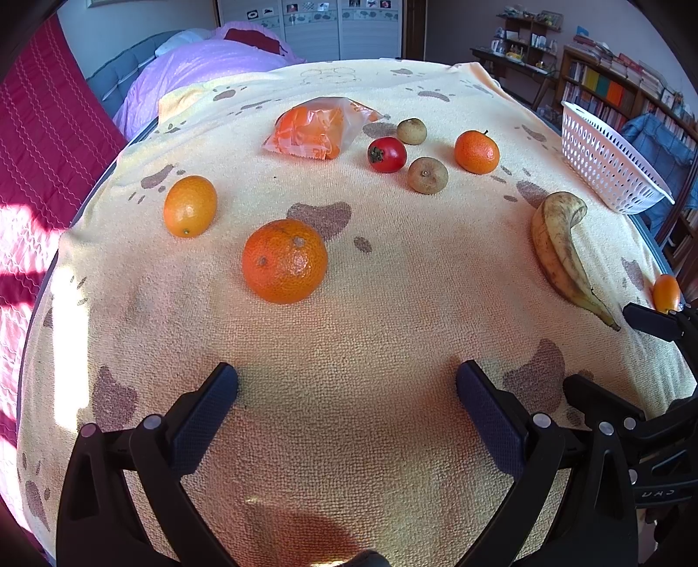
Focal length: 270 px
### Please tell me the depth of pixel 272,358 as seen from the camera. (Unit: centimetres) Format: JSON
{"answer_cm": 11.4}

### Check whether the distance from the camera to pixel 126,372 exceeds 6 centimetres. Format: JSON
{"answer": true}

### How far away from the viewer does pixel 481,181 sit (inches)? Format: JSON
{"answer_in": 7.5}

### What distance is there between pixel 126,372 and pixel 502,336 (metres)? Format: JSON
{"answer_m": 0.200}

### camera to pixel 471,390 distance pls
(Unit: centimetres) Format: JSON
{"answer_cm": 9.1}

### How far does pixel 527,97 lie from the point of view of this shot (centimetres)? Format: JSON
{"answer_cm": 180.0}

